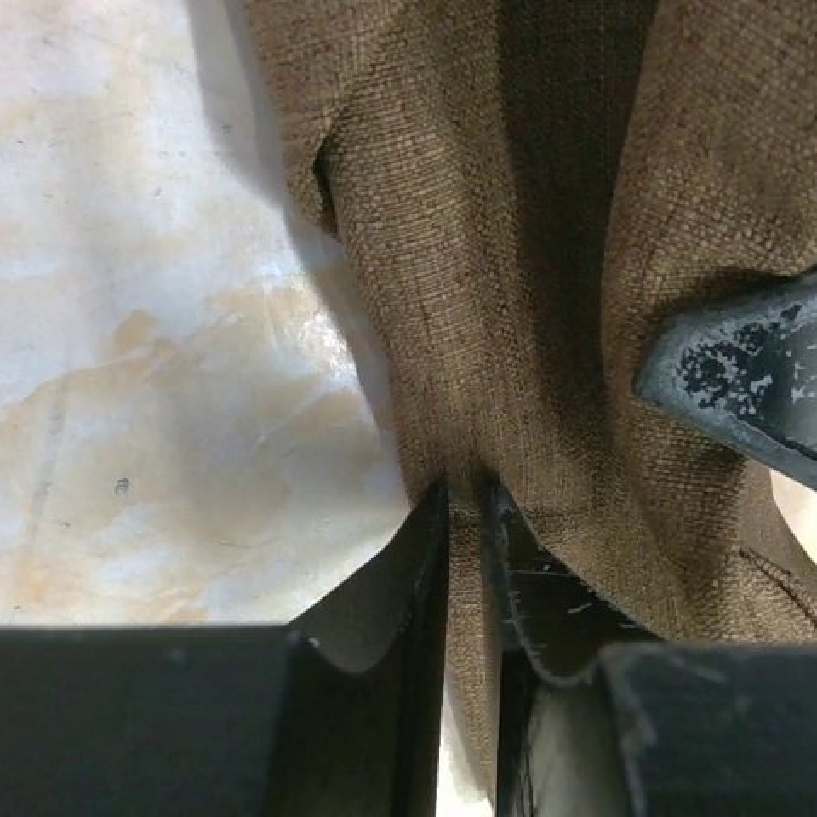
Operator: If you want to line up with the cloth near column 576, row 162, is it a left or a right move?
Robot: right
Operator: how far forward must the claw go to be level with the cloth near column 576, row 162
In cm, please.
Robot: about 4.2 cm
